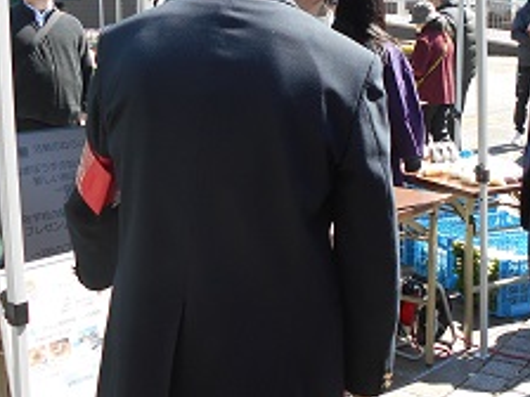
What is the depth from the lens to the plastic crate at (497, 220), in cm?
585.5
